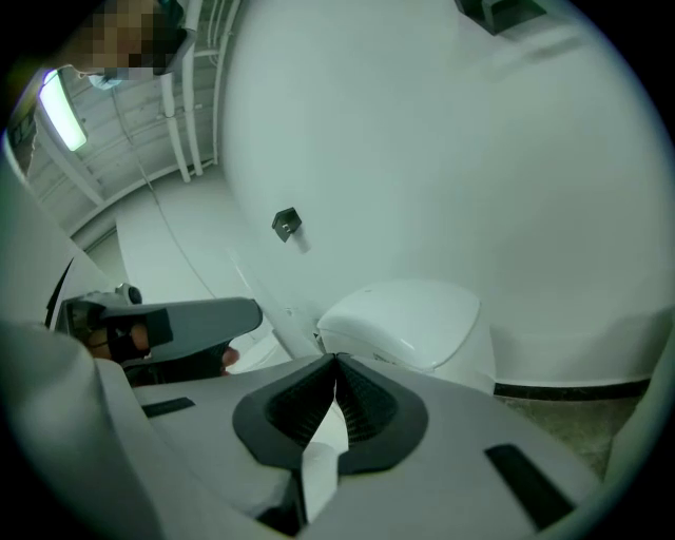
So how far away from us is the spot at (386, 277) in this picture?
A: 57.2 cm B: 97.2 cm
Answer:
A
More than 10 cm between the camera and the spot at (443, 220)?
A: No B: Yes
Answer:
B
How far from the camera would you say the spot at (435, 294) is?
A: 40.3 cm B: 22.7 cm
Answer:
B
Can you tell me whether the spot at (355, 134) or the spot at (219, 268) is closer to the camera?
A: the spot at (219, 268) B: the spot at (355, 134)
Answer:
B
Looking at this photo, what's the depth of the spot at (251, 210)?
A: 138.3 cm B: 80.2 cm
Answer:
A
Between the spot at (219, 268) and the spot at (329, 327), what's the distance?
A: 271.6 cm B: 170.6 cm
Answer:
B
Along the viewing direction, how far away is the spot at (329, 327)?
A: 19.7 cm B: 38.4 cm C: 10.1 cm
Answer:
B
